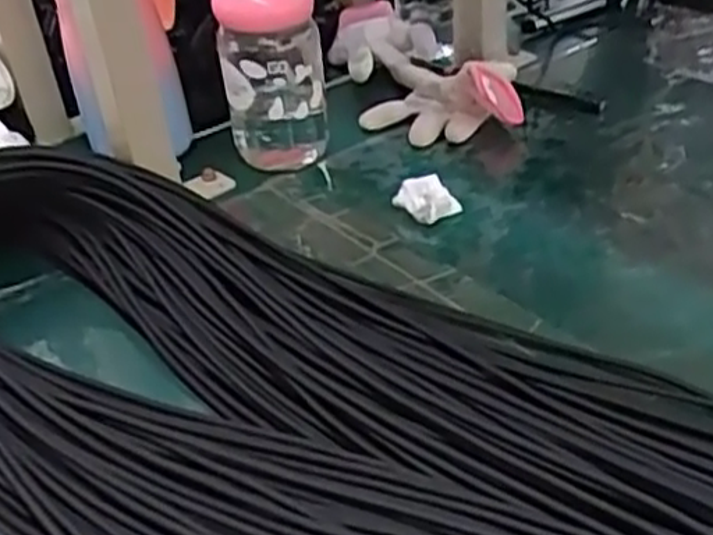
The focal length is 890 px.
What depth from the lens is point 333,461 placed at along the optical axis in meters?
0.394

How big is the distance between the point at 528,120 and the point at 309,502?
446 millimetres

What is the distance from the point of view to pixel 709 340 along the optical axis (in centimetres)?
48.7

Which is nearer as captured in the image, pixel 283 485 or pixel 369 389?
pixel 283 485

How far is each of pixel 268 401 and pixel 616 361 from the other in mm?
185

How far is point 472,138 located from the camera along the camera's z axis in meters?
0.706

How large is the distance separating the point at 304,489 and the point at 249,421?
65 millimetres

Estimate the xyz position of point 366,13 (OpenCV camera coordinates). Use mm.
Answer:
(11, -234, 836)

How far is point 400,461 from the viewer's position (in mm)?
386

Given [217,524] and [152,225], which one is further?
[152,225]

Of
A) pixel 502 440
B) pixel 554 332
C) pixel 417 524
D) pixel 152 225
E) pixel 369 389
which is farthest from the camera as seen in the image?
pixel 152 225

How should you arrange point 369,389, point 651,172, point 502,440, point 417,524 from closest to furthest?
point 417,524
point 502,440
point 369,389
point 651,172

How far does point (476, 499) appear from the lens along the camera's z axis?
1.185 feet

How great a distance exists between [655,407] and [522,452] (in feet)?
0.287

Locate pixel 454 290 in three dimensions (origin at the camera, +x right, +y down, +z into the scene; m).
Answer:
(0.061, 0.014, 0.548)

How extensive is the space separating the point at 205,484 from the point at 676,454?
0.211 metres

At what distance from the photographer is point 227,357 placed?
47.8 cm

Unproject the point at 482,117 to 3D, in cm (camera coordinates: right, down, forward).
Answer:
(10.4, -12.2, 72.7)

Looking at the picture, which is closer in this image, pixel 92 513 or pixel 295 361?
pixel 92 513

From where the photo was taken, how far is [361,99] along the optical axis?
2.503ft

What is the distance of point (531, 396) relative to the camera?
0.424 metres

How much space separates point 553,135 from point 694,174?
126mm

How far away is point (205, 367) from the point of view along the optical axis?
1.587 ft
